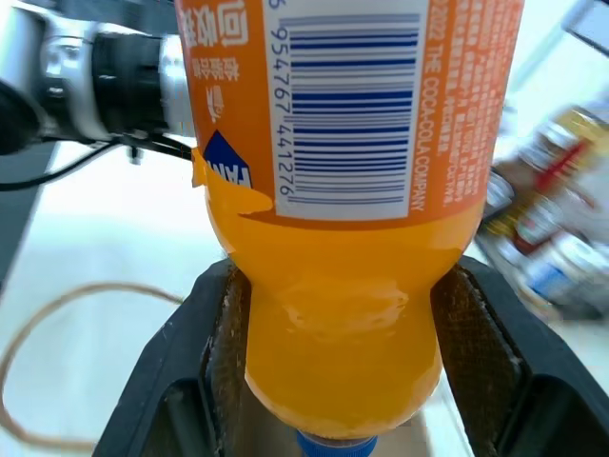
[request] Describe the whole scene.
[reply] A bottle of orange drink is held cap-down between two dark gripper fingers, with its barcode label facing the camera. Behind it is a bright white surface with a pale cord on the left and a blurry group of packaged items on the right. Part of a black and silver robot-like device with a dark cable is visible at the upper left.
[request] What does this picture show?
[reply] A gripper with dark fingers is holding an orange Fanta bottle with its blue cap pointing down, above a white surface.
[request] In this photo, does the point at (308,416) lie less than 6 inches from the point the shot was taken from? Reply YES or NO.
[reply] YES
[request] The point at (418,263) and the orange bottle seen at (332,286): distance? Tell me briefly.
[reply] approx 0.6 inches
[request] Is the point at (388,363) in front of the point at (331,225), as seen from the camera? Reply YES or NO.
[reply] NO
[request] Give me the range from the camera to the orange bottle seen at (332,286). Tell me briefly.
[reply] Approximately 2.8 inches.
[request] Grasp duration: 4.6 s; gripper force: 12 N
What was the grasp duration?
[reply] 4.6 s
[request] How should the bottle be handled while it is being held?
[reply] Grip it firmly but gently around its sides so it doesn't slip or get crushed.
